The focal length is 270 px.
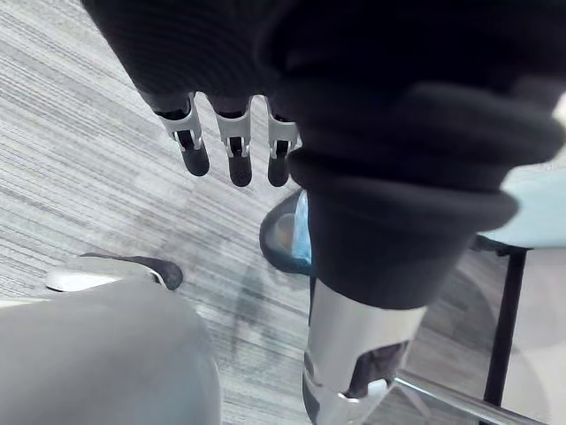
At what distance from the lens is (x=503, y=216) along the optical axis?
57 millimetres

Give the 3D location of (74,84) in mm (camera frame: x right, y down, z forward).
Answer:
(-402, -251, 497)

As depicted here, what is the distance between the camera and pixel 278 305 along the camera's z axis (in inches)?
24.44

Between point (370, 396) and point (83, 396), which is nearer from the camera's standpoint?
point (370, 396)

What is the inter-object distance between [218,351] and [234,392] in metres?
0.09

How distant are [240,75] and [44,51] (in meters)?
0.66

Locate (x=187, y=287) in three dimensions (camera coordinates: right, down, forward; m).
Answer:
(-0.209, 0.138, 0.544)

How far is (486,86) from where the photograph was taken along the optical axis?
1.71 inches

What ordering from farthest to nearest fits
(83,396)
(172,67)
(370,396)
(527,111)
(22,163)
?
1. (22,163)
2. (83,396)
3. (370,396)
4. (172,67)
5. (527,111)

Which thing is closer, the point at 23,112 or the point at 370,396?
the point at 370,396

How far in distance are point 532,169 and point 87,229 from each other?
2.551 feet

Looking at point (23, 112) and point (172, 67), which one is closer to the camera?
point (172, 67)

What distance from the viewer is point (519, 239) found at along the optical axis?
73.3 cm

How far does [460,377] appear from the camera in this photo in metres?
0.82

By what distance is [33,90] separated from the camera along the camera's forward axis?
47.0cm

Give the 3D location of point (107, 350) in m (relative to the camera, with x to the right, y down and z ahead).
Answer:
(-0.104, 0.075, 0.152)

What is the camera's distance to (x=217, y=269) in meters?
0.57

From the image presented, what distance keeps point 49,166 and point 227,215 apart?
32.3 cm

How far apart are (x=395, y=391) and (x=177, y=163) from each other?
0.78 meters

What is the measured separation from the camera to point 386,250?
0.06m

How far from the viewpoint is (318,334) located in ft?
0.29

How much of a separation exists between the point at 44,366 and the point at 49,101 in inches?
21.74

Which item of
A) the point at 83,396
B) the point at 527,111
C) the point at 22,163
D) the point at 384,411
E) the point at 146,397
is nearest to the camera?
the point at 527,111
